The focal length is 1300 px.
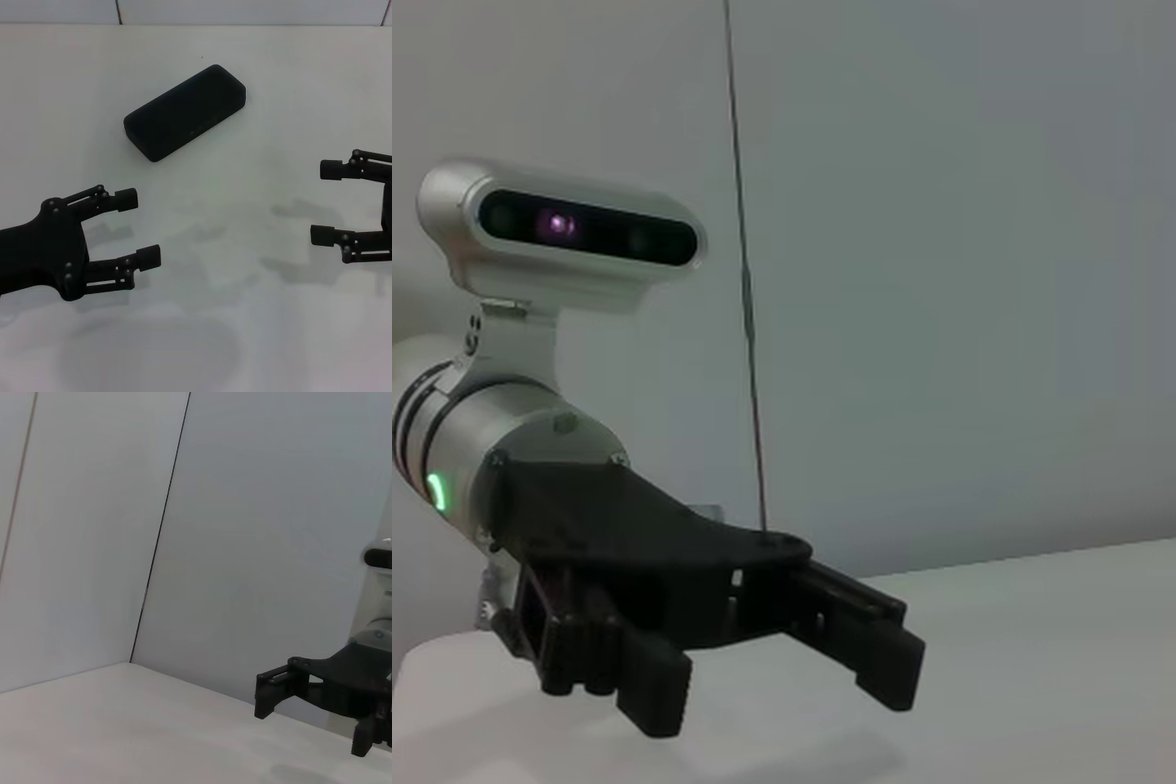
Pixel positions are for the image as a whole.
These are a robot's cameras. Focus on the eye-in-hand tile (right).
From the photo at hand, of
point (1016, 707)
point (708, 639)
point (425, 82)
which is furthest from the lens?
point (425, 82)

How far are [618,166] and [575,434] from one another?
39.0 centimetres

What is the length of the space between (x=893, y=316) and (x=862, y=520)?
0.14 meters

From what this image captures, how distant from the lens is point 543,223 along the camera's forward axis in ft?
1.54

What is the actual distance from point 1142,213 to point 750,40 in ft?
0.94

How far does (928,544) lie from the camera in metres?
0.90

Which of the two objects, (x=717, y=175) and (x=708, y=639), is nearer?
(x=708, y=639)

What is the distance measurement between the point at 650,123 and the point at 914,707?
39.8cm

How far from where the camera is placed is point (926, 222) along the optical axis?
0.85 meters

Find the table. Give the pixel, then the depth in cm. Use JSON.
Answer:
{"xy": [1123, 664], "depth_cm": 69.7}

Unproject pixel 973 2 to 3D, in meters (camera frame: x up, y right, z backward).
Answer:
(0.249, 0.121, -0.825)

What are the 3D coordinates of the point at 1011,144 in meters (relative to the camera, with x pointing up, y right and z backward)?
(0.163, 0.150, -0.849)

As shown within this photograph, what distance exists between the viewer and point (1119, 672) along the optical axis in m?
0.69

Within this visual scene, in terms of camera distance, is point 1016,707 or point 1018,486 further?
point 1018,486

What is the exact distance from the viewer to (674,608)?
0.40 meters

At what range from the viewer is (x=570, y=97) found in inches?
32.15

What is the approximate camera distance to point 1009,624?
0.77 meters

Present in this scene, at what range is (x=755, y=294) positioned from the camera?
85.4cm
